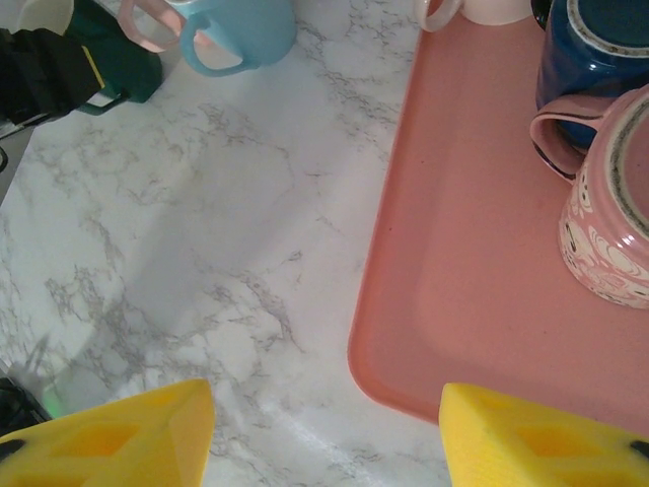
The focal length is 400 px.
Input: If you compare how far the dark blue mug @ (595, 48) and the pink mug @ (604, 215) are from the gripper's fingertips, which one is closer?
Output: pink mug
Input: Which way — right or left — should the gripper move to back off from the salmon-pink tray @ (472, 298)?
Output: left
Input: is the pink mug @ (604, 215) left or right of the light blue mug @ (256, 29) in this picture?
Output: right
Input: Based on this camera view, which vertical direction (up or down) moves the gripper toward the light blue mug @ (256, 29)?
Output: up
Input: If the robot picked up the salmon-pink tray @ (472, 298) and carried it to the dark blue mug @ (595, 48), would that object end up farther from the camera or closer to it than where it started?
Output: closer
Input: hey, quick one: if someone slid the light blue mug @ (256, 29) over to the dark blue mug @ (595, 48), would it be getting closer to the camera or farther from it?
Output: closer
